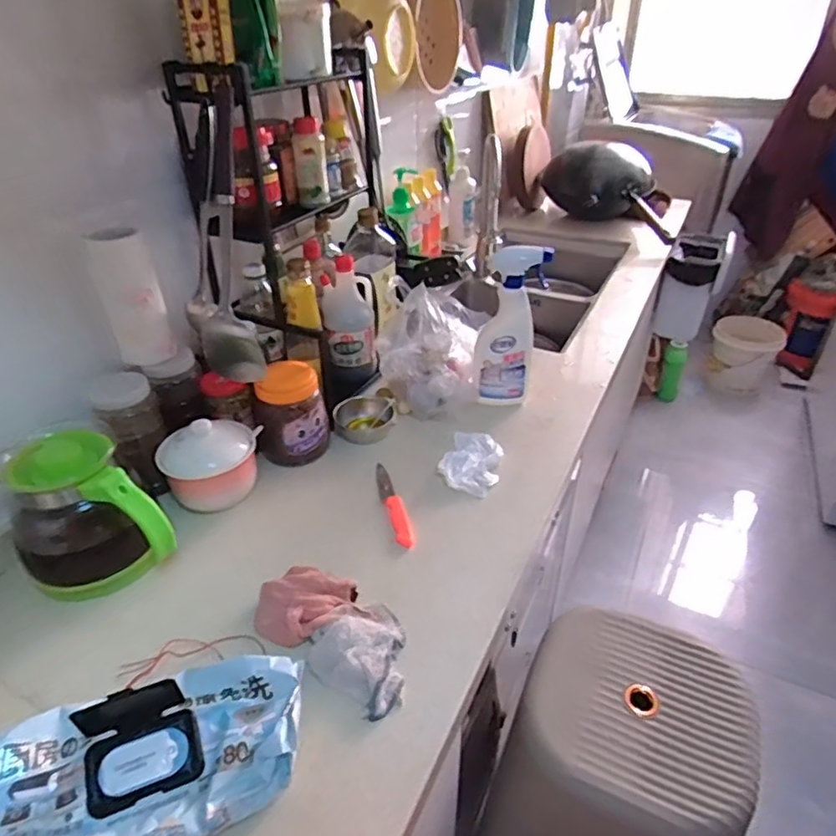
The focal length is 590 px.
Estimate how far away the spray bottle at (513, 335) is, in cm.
94.6
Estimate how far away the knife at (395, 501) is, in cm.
82.2
